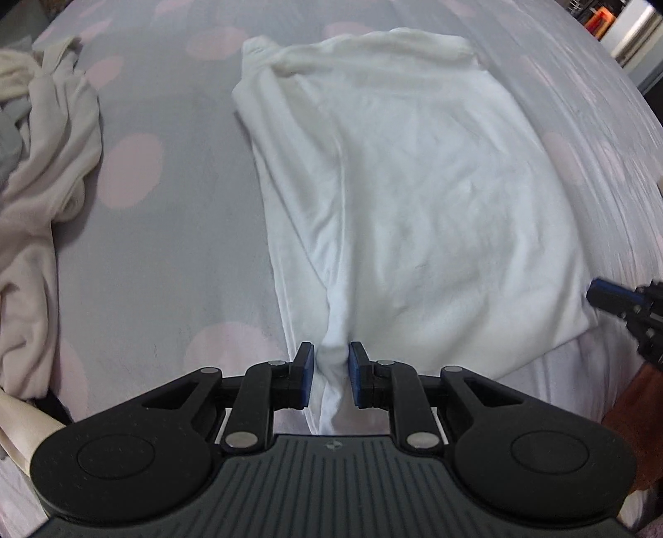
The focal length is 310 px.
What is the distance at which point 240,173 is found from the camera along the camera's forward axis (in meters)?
0.207

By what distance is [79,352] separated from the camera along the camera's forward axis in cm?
16.0

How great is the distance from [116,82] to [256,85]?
0.579 ft

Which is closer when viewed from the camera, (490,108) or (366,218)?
(366,218)

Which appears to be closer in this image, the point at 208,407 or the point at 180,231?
the point at 208,407

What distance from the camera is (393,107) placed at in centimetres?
22.1

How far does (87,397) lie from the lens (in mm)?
153

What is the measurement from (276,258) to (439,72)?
24.4 centimetres

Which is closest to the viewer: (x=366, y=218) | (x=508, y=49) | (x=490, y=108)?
(x=366, y=218)

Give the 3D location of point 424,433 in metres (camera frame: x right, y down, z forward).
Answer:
(0.021, 0.036, 0.063)

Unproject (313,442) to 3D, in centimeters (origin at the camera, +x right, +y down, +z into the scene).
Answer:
(-0.4, 3.6, 6.1)

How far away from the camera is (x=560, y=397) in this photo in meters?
0.198

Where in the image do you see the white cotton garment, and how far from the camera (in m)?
[414, 174], 0.205 m

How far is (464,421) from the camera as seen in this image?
0.071 meters

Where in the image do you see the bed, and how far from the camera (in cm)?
[178,215], 19.4 cm

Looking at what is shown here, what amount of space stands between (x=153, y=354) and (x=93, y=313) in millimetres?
58

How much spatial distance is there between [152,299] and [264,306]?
76mm

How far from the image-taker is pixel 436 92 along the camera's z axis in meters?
0.229

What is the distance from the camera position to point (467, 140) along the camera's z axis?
21.9 centimetres
